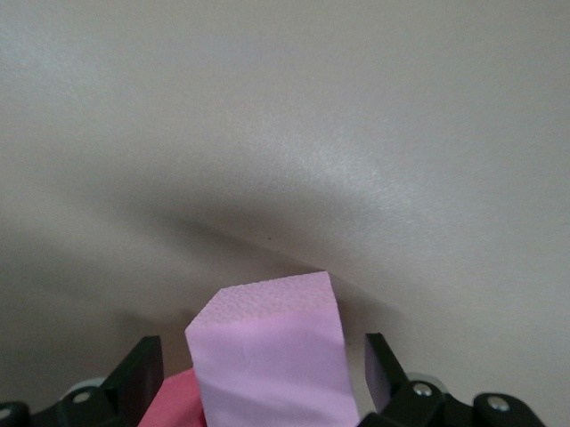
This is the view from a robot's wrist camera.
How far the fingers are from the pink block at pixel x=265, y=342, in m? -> roughly 0.034 meters
